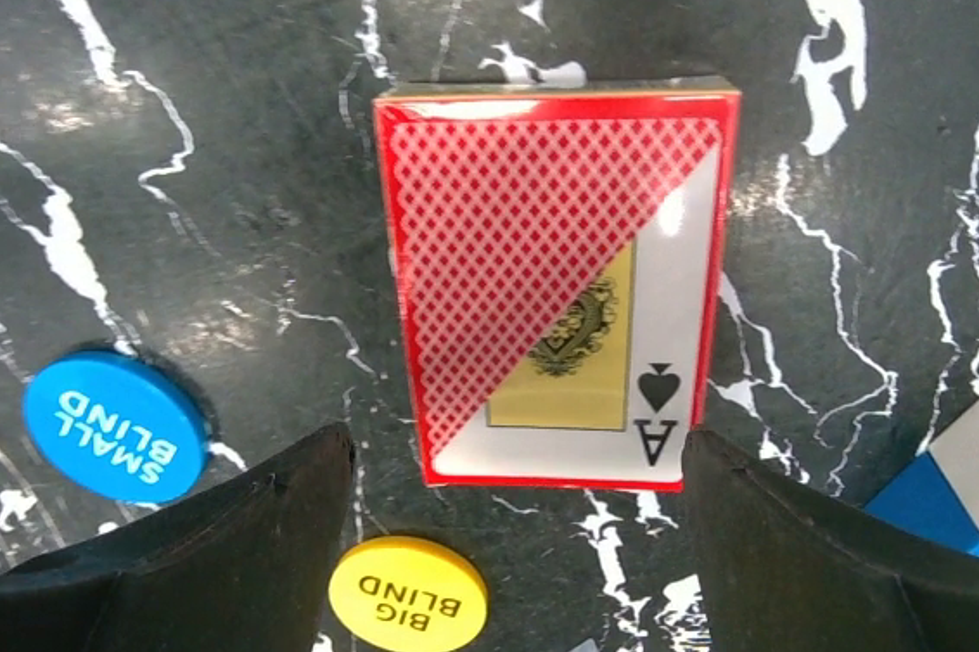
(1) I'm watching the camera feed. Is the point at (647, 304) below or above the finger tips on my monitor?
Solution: Above
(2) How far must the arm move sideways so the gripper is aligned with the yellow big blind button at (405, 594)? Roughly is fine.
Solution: Left: 34mm
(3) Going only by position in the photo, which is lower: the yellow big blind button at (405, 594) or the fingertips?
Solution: The yellow big blind button at (405, 594)
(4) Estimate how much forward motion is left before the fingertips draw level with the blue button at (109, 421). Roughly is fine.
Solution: 24mm
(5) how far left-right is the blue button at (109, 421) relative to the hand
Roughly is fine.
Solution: Left: 111mm
